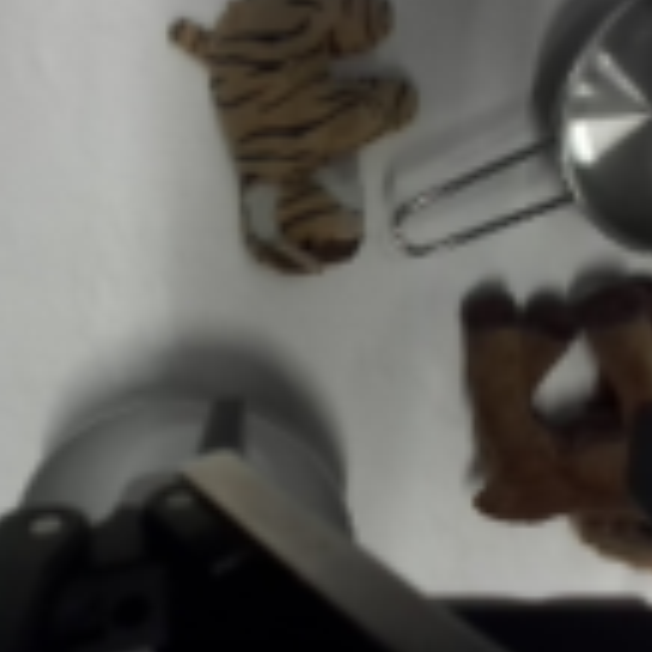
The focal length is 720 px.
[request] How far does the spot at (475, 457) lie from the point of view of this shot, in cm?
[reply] 44.1
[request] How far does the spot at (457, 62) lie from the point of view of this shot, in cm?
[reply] 37.3
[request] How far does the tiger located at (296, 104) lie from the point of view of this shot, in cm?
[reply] 32.4
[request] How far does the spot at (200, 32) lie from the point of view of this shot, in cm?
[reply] 35.6
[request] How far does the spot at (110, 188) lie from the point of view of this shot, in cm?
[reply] 38.1
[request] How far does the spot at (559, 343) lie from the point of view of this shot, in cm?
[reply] 39.9
